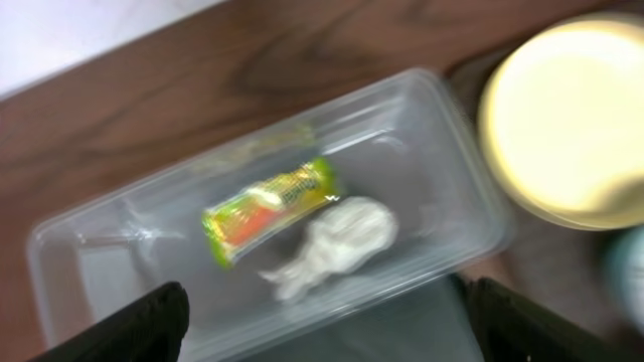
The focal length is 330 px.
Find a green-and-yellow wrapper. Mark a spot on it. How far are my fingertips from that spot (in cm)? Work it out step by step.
Where the fingertips would meet: pixel (321, 297), depth ≈ 9.5 cm
Green-and-yellow wrapper: pixel (276, 201), depth ≈ 30.7 cm
Forward = object depth - fingertip depth = 30.7 - 9.5 = 21.2 cm
Right of the fingertips ≈ -4.5 cm
Down from the fingertips ≈ -1.5 cm
Distance = √(forward² + right² + down²) = √(21.2² + (-4.5)² + (-1.5)²) = 21.7 cm
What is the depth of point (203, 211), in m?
0.33
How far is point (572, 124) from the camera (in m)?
0.30
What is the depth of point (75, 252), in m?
0.26
